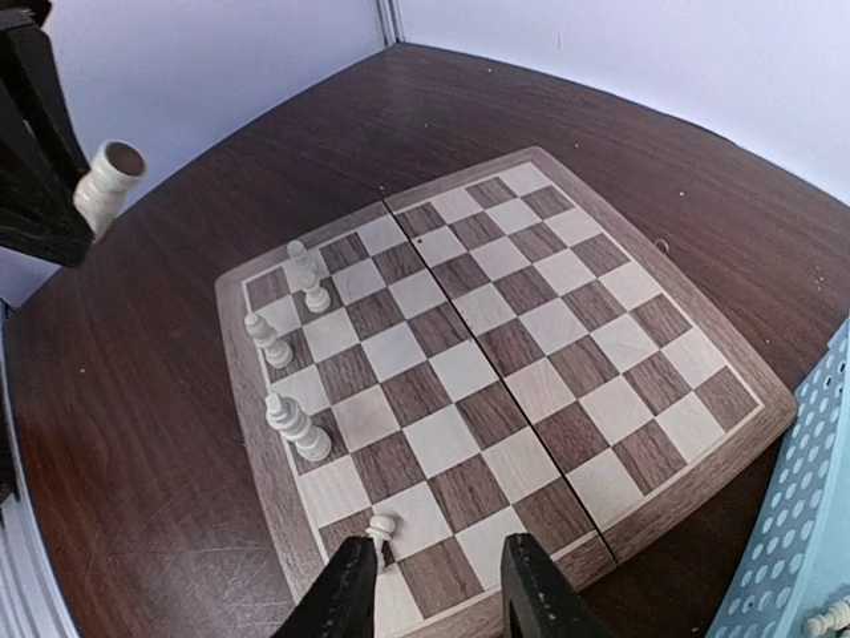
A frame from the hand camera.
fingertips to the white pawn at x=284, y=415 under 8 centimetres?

no

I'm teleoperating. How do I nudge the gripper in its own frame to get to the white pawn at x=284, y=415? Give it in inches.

2.5 inches to the left, then 1.0 inches down, then 3.5 inches forward

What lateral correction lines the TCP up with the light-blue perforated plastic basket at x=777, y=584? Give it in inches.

5.3 inches to the right

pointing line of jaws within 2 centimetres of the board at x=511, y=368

no

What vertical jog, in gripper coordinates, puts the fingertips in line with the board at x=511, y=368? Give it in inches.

1.4 inches down

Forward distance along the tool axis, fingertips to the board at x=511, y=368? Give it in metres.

0.145 metres

